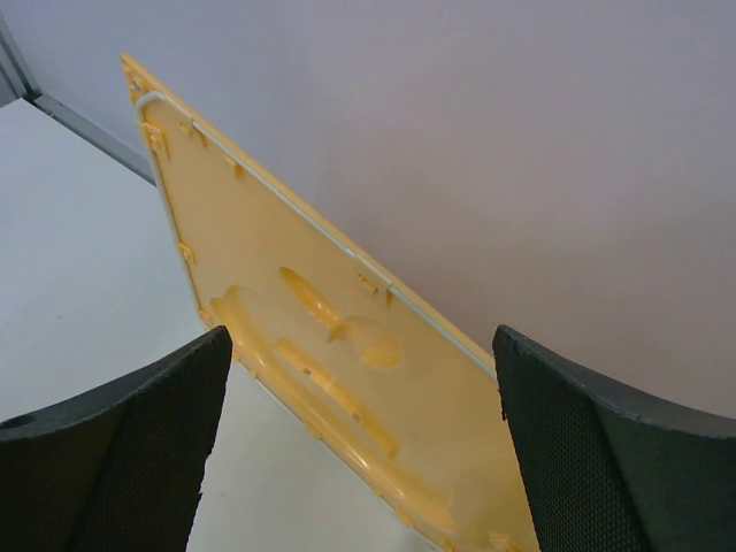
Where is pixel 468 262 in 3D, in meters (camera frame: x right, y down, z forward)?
(0.097, -0.014, 0.425)

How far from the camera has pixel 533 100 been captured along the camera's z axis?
289 mm

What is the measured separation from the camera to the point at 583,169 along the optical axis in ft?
0.990

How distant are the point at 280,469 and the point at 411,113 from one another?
1.219 ft

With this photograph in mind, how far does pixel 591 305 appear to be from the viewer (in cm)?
37.9

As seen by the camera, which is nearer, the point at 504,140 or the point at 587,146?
the point at 587,146

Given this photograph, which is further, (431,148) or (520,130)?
(431,148)

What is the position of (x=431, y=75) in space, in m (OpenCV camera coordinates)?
(0.047, -0.143, 0.315)

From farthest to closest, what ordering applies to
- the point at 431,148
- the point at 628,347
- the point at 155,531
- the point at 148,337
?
1. the point at 148,337
2. the point at 628,347
3. the point at 431,148
4. the point at 155,531

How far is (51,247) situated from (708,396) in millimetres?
715

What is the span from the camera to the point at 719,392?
1.205 ft

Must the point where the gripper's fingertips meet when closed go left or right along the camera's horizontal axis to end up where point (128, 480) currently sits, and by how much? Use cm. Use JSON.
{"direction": "left", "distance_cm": 4.4}

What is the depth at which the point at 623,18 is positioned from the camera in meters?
0.234

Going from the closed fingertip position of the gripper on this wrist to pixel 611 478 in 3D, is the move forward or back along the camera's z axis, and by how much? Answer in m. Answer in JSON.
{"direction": "back", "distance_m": 0.071}

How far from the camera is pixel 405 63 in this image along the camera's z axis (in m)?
0.320

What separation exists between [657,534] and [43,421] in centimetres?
10.3

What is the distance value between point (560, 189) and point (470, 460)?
19.7cm

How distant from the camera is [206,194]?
25.0 cm

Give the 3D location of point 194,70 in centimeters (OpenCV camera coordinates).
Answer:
(-17.3, -20.9, 45.0)

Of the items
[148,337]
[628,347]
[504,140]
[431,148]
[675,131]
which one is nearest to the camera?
[675,131]

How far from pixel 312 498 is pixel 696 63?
1.534 feet

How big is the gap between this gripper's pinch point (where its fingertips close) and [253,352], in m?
0.331

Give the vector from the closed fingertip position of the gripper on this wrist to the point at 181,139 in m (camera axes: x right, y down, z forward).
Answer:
(-0.091, -0.090, 0.077)

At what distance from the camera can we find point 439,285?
1.551 feet

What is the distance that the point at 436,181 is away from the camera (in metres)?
0.379

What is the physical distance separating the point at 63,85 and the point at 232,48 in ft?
1.266
